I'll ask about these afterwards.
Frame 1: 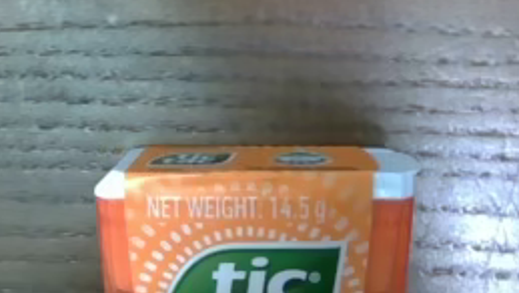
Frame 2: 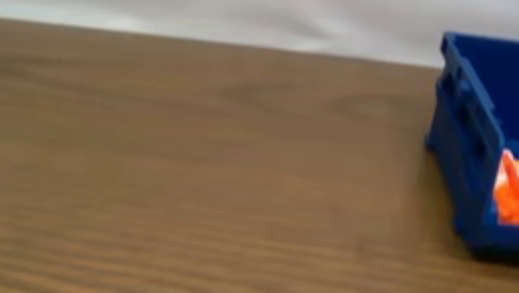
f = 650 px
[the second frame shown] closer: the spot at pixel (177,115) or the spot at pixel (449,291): The spot at pixel (449,291)
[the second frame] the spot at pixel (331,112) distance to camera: 0.519 m
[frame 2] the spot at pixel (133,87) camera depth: 0.521 m
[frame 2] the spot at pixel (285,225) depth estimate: 0.390 m
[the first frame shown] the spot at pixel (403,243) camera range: 0.078 m
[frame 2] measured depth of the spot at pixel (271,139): 0.476 m
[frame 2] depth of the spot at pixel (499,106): 0.485 m
